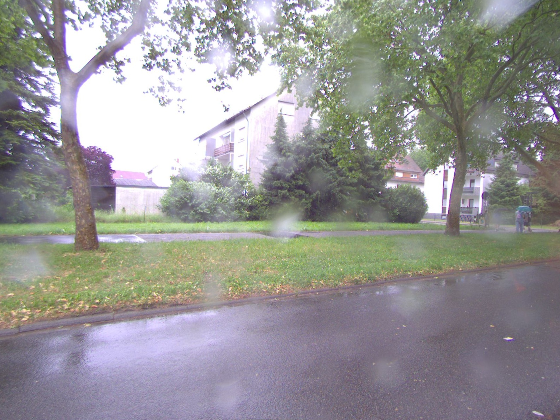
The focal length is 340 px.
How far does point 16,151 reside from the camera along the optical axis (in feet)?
59.0

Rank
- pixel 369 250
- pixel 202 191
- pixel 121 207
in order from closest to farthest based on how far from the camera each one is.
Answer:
pixel 369 250 → pixel 202 191 → pixel 121 207

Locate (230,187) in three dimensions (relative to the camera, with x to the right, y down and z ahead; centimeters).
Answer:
(-383, -166, 2620)

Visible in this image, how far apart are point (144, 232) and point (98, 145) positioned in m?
45.2

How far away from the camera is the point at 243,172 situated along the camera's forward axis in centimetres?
2882

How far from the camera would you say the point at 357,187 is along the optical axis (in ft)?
110

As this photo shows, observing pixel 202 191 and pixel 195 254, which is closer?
pixel 195 254

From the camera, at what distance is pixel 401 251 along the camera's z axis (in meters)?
10.3

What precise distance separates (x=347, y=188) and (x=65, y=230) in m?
26.0

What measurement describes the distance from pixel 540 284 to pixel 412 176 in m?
67.7

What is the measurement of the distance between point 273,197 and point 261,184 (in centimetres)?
165

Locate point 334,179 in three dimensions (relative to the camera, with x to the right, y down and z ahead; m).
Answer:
(4.69, -2.59, 30.14)

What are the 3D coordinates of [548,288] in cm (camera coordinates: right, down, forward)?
(535, 150, 707)

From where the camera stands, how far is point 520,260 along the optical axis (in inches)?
437

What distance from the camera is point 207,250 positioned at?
8892 millimetres

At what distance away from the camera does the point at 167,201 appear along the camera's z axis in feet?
79.0

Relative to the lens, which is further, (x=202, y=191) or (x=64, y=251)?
(x=202, y=191)

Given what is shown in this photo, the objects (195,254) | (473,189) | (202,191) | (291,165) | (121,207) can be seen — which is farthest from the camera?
(473,189)

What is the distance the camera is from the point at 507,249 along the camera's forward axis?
12.2 meters

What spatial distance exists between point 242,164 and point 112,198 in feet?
44.0

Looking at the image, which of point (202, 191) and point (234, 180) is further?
point (234, 180)

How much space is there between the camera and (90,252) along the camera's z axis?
755 cm

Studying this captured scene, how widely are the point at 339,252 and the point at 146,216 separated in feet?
55.3
